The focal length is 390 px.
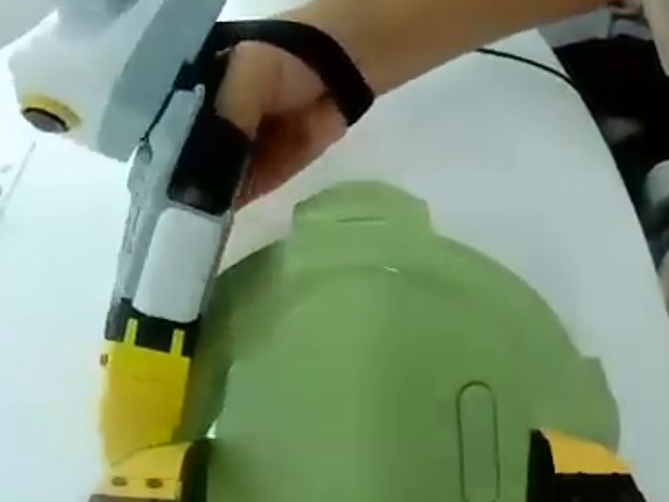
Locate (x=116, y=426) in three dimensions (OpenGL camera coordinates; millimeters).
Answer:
(-70, -52, -97)

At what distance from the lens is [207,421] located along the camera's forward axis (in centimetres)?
11.6

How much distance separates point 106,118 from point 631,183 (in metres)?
0.62

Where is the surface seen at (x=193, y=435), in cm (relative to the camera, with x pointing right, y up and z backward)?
(-4.9, -6.1, -11.3)

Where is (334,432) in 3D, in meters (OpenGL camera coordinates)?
(-0.001, -0.056, -0.109)

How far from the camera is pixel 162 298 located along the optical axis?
103 mm

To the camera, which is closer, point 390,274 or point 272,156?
point 390,274

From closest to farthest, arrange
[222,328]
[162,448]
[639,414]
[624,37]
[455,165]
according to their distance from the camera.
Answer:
[162,448]
[222,328]
[639,414]
[455,165]
[624,37]

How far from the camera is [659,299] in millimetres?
193

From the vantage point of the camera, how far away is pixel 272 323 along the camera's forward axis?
0.13 metres

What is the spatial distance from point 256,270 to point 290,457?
2.58 inches

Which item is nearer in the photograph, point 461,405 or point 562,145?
point 461,405

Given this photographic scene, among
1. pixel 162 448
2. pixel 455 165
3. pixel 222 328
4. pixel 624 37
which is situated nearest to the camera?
pixel 162 448

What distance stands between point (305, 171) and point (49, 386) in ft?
0.76

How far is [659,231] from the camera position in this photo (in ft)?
1.33

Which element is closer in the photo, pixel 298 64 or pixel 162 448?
pixel 162 448

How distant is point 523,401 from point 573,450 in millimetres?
29

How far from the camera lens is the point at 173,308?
104 millimetres

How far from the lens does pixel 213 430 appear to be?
11.5 cm

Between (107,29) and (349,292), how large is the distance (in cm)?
12.1

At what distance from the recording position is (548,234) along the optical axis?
222mm

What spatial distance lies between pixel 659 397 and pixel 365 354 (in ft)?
0.68

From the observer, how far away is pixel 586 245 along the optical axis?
8.52 inches
